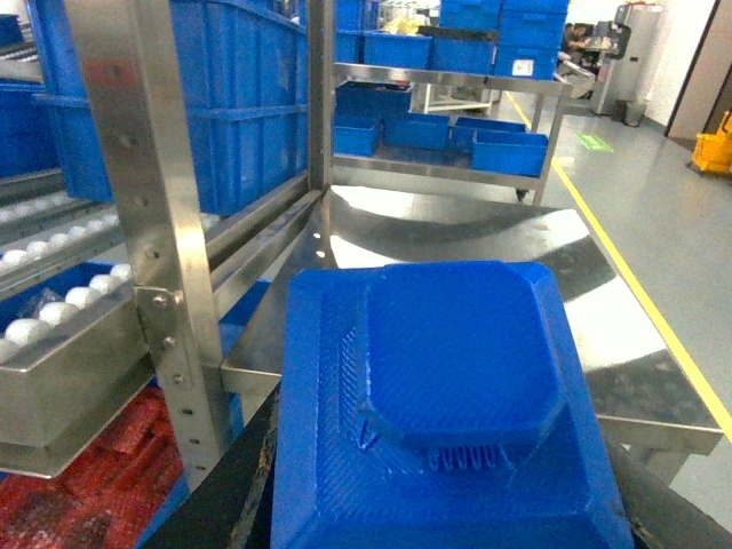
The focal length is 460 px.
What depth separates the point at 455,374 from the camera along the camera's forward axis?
0.207ft

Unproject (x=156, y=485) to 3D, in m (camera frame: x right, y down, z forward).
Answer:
(-0.381, 0.346, 0.798)

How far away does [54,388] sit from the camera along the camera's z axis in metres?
0.338

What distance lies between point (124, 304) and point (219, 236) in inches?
8.66

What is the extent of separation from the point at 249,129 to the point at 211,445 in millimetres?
517

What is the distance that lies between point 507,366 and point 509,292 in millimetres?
12

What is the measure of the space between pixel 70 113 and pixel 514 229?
2.625 feet

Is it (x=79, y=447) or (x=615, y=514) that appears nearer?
(x=615, y=514)

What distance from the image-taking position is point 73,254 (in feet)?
2.112

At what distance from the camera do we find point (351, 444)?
62mm

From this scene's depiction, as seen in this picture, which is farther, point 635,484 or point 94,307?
point 94,307

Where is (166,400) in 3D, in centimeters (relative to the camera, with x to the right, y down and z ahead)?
(-22.4, 12.3, 49.3)

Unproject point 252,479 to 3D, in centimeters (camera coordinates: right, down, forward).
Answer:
(-1.7, 2.7, 6.4)

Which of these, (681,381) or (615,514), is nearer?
(615,514)

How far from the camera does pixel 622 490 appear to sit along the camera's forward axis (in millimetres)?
65

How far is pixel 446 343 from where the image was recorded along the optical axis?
0.065 metres

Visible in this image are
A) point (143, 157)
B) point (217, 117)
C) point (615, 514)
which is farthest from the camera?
point (217, 117)

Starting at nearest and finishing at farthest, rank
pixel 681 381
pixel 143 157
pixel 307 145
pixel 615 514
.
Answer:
1. pixel 615 514
2. pixel 143 157
3. pixel 681 381
4. pixel 307 145

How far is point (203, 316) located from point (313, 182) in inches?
24.66

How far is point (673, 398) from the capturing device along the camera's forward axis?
51.0cm

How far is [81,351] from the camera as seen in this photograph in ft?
1.193

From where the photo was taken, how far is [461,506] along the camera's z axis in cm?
5.9

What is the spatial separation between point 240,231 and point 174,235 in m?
0.296
